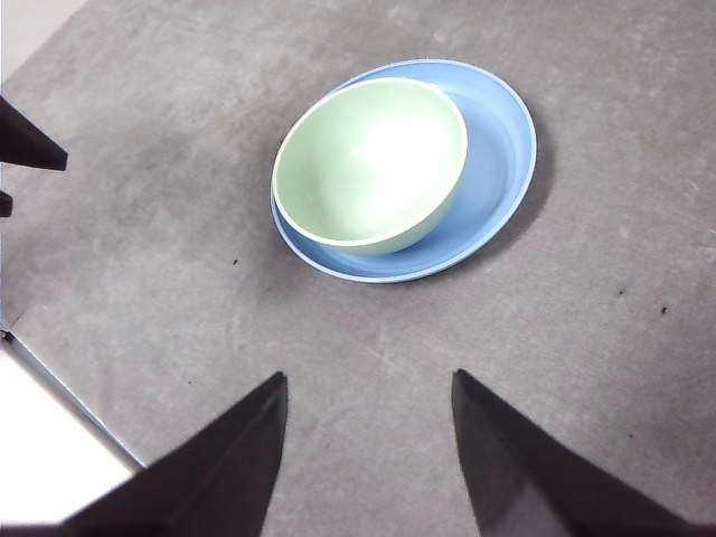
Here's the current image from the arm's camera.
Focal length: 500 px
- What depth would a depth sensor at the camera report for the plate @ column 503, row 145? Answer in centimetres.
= 37.4
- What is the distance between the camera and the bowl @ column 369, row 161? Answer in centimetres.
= 39.5
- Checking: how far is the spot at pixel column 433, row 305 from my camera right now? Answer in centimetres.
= 33.9
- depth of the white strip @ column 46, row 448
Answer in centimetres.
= 37.5
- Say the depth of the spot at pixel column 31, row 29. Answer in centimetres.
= 64.5
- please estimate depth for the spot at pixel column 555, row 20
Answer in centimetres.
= 42.5
